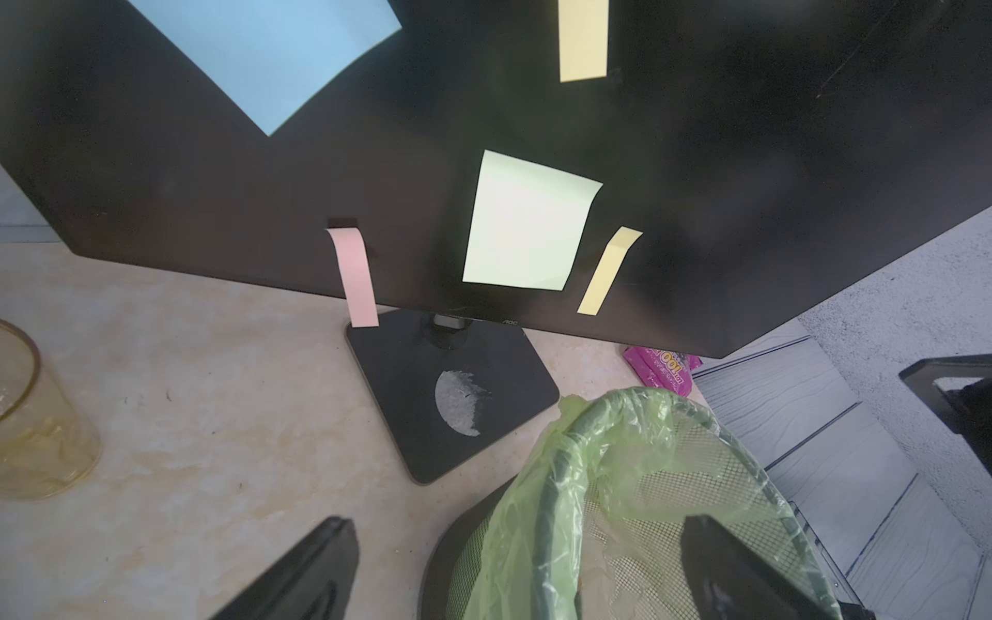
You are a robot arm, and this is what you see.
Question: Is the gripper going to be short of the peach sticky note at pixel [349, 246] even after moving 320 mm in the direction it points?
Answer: nope

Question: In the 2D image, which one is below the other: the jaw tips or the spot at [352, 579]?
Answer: The spot at [352, 579] appears below the jaw tips in the 2D image.

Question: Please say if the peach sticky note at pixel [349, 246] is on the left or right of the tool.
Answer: Left, I think.

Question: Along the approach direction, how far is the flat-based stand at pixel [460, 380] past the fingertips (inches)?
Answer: Around 12.3 in to go.

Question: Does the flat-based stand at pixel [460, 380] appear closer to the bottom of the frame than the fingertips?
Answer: Nope.

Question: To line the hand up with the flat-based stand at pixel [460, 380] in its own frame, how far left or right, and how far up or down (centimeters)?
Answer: Move the gripper 5.7 cm left and 18.3 cm down.

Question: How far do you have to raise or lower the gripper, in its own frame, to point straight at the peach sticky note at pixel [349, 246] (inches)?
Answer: Go 1.0 in up.

